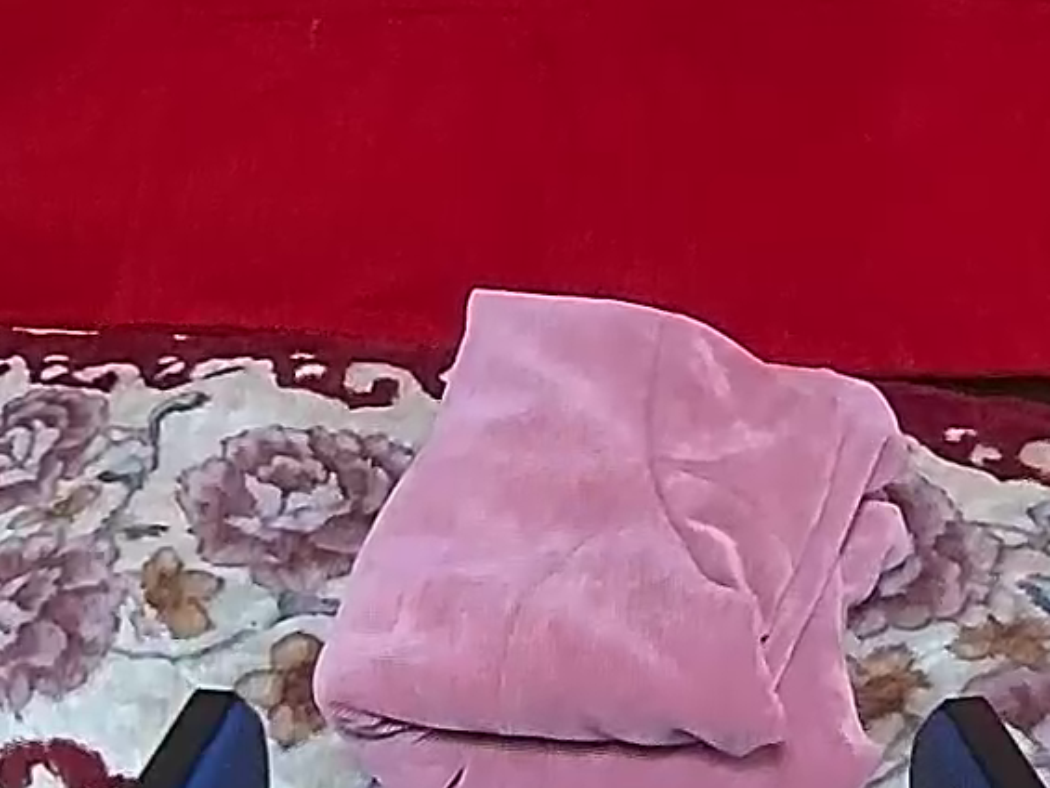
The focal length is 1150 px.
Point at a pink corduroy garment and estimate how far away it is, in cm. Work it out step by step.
Position in the image: (625, 552)
Endpoints: (365, 541), (852, 602)
Apparent size = sqrt((852 - 365)^2 + (602 - 541)^2) = 491 px
True size: about 20.1 cm
Depth = focal length * true size / apparent size = 1150 * 20.1 / 491 = 47.1 cm
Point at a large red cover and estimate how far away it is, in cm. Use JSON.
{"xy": [872, 25], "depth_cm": 73.2}
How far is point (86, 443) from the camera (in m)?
0.67
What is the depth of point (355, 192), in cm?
80.2
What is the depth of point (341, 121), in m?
0.81
